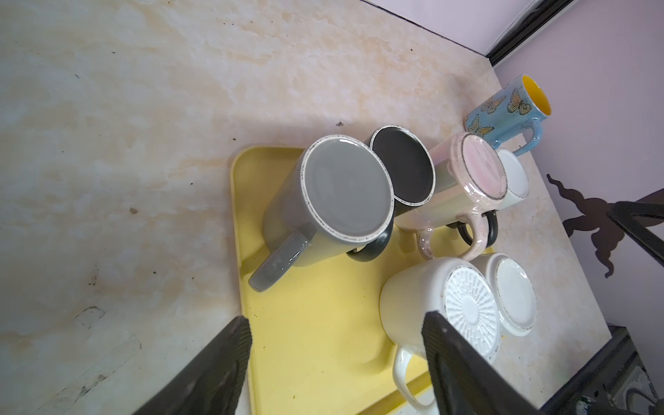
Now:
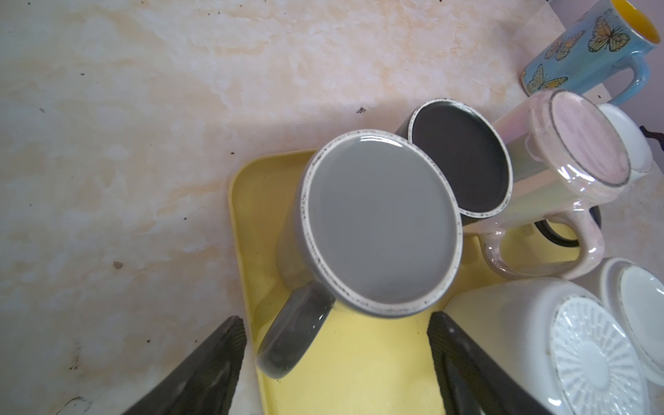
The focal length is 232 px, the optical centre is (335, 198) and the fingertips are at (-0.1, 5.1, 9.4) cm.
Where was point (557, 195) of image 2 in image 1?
[463, 203]
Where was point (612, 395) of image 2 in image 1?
[478, 328]
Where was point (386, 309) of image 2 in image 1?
[344, 237]
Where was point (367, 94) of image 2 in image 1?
[346, 112]
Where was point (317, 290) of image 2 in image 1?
[301, 229]
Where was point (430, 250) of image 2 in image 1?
[373, 211]
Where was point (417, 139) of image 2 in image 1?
[375, 149]
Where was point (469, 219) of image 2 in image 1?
[403, 206]
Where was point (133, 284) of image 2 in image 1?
[145, 227]
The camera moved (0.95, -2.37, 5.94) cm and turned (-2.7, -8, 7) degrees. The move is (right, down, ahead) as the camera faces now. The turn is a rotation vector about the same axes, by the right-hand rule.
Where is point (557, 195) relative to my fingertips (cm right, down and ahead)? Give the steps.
Same point in image 1: (463, 203)
Lens distortion: small
Corrected for the turn = (463, 203) rotated by (2.7, 8, -7) degrees = (508, 173)
Shift in x = 508 - 557 = -49 px
Pixels from centre = 508 - 335 = 173 px
Depth = (focal length · move right - pixels from centre · move ahead) / shift = (232 · 0.95 - 173 · 5.94) / (-49) = (220.4 - 1027.62) / (-49) = -807.22 / (-49) = 16.5 cm
Right of the camera = (x - centre x) · depth / focal length = (557 - 335) · 16.5 / 232 = 15.8 cm
Down from the camera = (y - centre y) · depth / focal length = (195 - 198) · 16.5 / 232 = -0.2 cm
Offset = (right, down, depth) - fingertips = (15.8, -0.2, 16.5) - (-0.1, 5.1, 9.4) = (15.9, -5.3, 7.1) cm
Between the fingers? no
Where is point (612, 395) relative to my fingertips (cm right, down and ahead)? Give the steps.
Same point in image 1: (478, 328)
Lens distortion: small
Corrected for the turn = (478, 328) rotated by (2.7, 8, -7) degrees = (539, 305)
Shift in y = 305 - 395 = -90 px
Pixels from centre = 305 - 198 = 107 px
Depth = (focal length · move down - pixels from centre · move ahead) / shift = (232 · (-2.37) - 107 · 5.94) / (-90) = (-549.84 - 635.58) / (-90) = -1185.42 / (-90) = 13.2 cm
Right of the camera ≈ 15.7 cm
Down from the camera ≈ 10.5 cm
Offset = (right, down, depth) - fingertips = (15.7, 10.5, 13.2) - (-0.1, 5.1, 9.4) = (15.8, 5.4, 3.8) cm
Between the fingers? no
